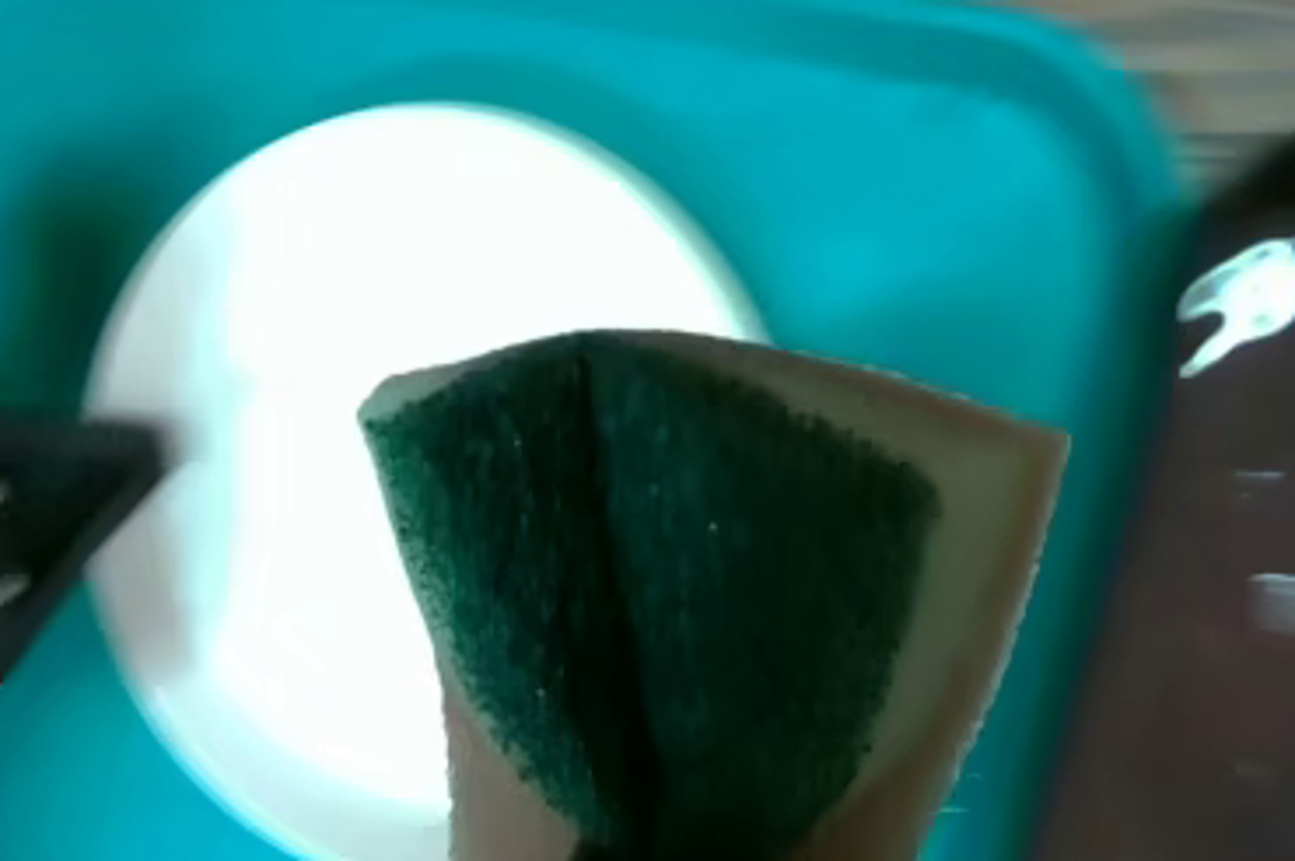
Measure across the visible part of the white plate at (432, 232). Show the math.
Physical size: about 19.1 cm
Edge pixels: (184, 761), (544, 129)
Size in pixels = sqrt((544 - 184)^2 + (761 - 129)^2) = 727 px
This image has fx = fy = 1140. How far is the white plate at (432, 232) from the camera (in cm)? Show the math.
Distance from the camera = focal length * physical size / size in pixels = 1140 * 19.1 / 727 = 30.0 cm
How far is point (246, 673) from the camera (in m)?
0.31
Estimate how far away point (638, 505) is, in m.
0.08
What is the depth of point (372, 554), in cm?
29.5
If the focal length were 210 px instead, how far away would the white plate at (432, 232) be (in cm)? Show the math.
Distance from the camera = focal length * physical size / size in pixels = 210 * 19.1 / 727 = 5.5 cm
